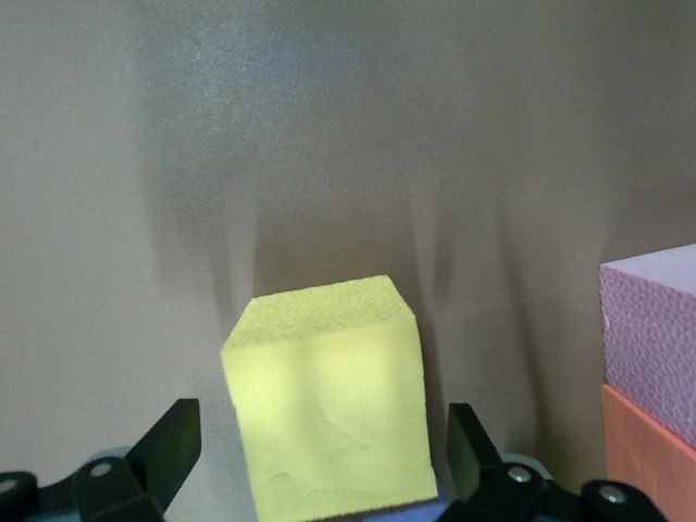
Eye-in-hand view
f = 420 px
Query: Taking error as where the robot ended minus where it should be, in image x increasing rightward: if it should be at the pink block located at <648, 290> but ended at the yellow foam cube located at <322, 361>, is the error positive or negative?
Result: negative
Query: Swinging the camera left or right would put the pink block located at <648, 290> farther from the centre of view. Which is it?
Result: left
